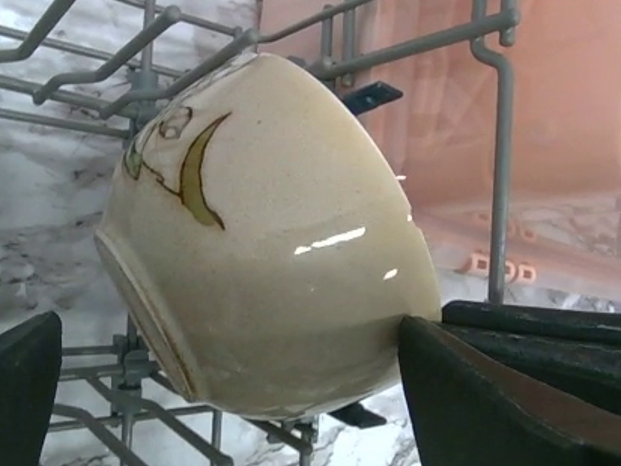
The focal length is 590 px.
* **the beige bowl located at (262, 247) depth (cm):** 13.9
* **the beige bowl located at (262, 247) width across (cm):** 7.6
